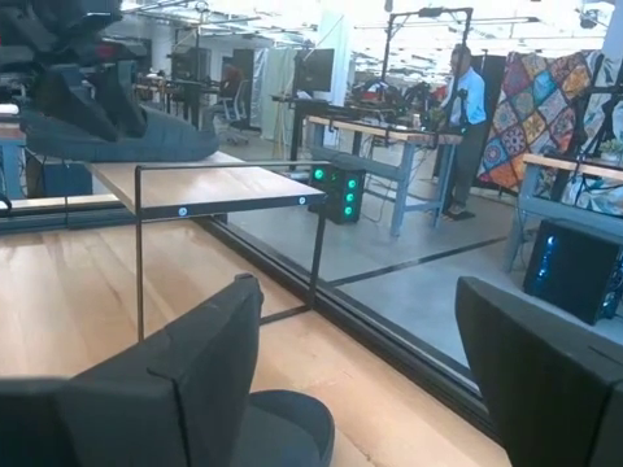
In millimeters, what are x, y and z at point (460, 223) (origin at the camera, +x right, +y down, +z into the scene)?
(1376, -91, 3876)

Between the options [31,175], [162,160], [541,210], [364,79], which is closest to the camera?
[162,160]

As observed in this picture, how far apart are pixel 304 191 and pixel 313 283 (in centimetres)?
12.0

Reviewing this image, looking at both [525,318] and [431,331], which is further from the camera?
[431,331]

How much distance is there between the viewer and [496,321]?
0.276 ft

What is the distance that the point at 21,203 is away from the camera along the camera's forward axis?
698 mm

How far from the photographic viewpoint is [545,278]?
2505 millimetres

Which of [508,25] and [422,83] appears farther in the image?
[508,25]

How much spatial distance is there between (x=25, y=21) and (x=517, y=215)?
293.7 cm

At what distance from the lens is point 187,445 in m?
0.065

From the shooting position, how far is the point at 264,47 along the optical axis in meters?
3.753

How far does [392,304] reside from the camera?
7.570ft

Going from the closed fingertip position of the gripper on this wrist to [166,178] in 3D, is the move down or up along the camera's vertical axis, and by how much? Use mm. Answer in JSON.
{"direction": "up", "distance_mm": 77}

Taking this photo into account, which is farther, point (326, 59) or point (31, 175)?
point (326, 59)

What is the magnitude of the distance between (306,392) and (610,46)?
13.911ft

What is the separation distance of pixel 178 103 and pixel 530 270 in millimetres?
3197

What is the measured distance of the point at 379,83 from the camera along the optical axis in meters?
3.649

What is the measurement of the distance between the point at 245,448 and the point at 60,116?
362mm

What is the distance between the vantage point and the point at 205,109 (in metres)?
3.798

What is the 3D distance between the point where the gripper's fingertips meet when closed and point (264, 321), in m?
0.385

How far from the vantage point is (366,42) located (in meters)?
3.745

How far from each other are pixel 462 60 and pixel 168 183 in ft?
12.227

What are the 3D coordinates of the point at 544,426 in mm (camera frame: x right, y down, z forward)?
(40, 33, 71)

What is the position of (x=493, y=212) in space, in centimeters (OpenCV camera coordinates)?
(192.4, -22.7, 440.7)

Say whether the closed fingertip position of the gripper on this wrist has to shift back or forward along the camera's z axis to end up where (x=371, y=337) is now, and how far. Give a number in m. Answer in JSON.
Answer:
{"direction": "forward", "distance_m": 0.339}

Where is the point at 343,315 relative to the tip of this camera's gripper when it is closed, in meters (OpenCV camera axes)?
(0.026, 0.077, 0.373)

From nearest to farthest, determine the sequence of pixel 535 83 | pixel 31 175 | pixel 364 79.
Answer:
1. pixel 31 175
2. pixel 364 79
3. pixel 535 83
